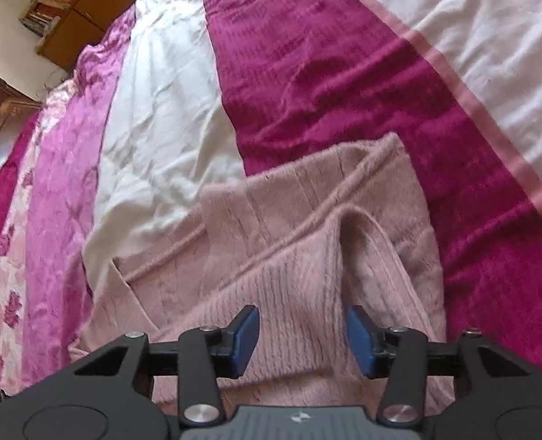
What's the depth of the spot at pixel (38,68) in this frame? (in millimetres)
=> about 1658 millimetres
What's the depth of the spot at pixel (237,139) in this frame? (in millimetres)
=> about 316 millimetres
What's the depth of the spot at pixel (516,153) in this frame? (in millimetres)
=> about 158 millimetres
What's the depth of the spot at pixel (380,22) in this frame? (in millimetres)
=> about 255 millimetres
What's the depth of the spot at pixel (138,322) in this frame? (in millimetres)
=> about 324 millimetres
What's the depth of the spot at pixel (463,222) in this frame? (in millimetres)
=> about 176 millimetres
